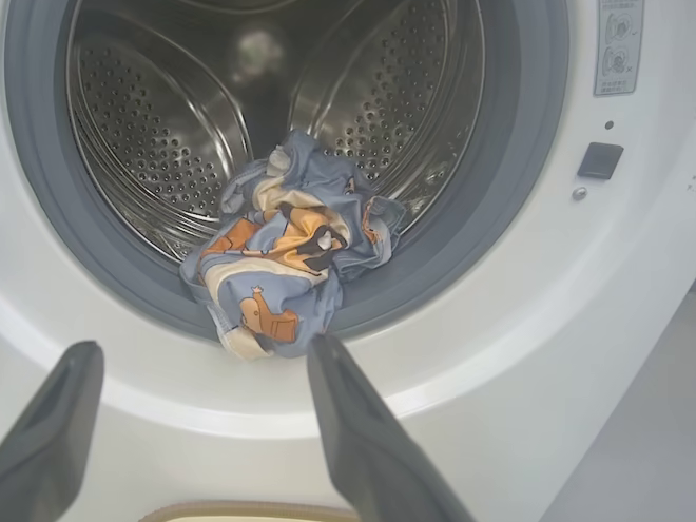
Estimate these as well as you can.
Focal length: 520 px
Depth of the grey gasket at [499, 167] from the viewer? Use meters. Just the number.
0.356
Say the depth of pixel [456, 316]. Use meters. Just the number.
0.402
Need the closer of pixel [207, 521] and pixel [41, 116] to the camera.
pixel [41, 116]
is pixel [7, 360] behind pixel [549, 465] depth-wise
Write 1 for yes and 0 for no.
0
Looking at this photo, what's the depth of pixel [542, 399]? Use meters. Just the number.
0.433
